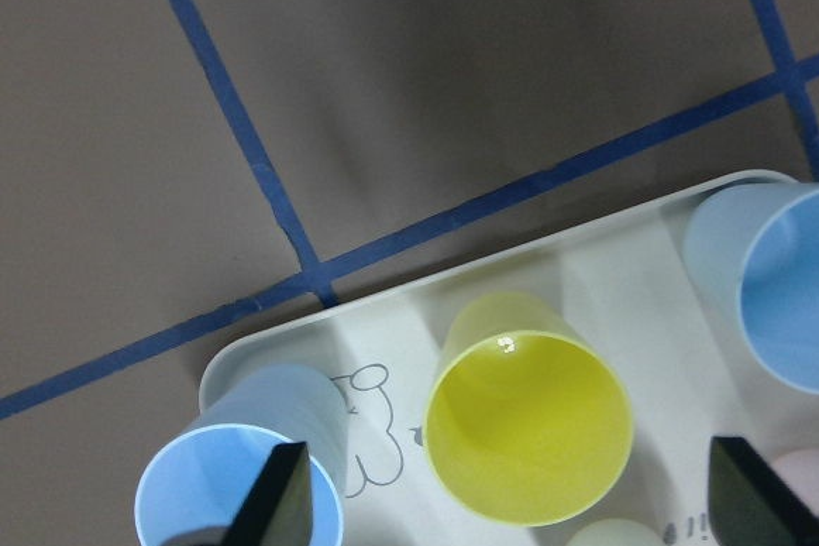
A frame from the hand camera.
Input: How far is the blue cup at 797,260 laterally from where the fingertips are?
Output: Approximately 5.5 inches right.
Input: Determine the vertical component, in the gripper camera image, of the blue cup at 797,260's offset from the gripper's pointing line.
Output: Looks like 1.0 inches up.
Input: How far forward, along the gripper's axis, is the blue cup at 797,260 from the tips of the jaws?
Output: 5.4 inches in the pointing direction.
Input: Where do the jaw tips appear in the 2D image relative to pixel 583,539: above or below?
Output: The jaw tips appear above pixel 583,539 in the 2D image.
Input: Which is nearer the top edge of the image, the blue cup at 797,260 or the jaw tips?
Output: The blue cup at 797,260 is nearer the top of the image than the jaw tips.
